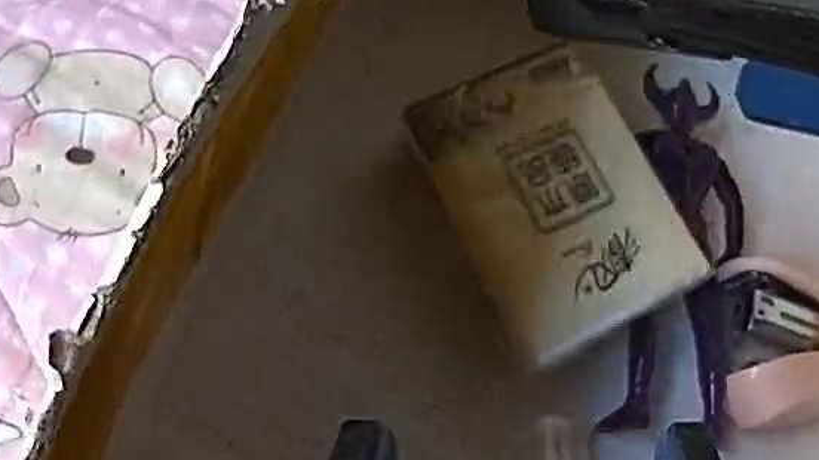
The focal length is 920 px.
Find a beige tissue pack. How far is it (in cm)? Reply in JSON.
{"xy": [557, 218], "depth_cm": 22.9}
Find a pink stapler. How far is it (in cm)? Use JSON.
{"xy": [804, 349], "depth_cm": 25.5}
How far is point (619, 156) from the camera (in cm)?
23.9
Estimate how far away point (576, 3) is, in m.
0.17
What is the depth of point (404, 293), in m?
0.24
